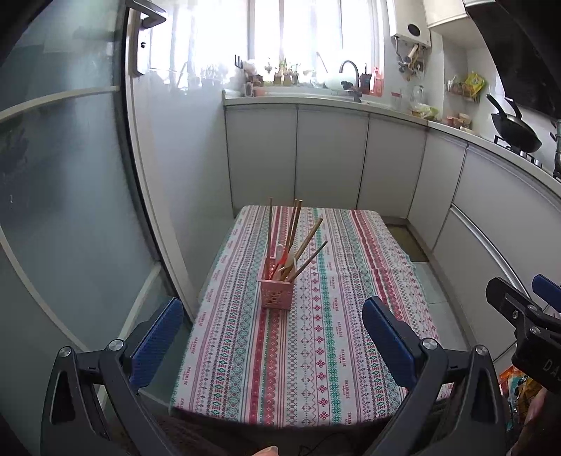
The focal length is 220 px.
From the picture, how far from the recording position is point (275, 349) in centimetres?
40.5

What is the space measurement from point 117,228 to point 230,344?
319 millimetres

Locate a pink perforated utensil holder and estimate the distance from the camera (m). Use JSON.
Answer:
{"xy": [275, 293], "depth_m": 0.454}

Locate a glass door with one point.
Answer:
(63, 210)

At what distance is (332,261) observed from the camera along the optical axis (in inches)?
25.03

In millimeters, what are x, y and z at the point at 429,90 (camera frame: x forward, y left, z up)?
(1057, -1228, 1159)

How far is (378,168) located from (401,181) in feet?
0.647

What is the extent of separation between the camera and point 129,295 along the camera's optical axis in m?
0.322

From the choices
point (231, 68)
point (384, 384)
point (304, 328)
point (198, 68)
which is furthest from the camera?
point (231, 68)

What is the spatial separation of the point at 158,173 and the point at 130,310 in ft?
0.903

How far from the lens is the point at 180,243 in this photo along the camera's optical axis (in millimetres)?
738

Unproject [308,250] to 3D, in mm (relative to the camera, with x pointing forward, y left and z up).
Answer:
(674, -109, -43)

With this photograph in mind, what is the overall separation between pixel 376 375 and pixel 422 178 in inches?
48.72

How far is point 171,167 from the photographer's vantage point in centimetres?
63.0

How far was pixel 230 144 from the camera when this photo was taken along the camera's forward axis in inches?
45.58

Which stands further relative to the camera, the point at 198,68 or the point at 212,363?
the point at 198,68

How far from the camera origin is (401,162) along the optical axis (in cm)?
110.3

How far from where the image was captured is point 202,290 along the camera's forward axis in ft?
3.031

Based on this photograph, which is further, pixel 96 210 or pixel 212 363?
pixel 212 363

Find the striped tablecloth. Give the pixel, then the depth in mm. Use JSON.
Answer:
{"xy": [316, 337], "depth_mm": 429}
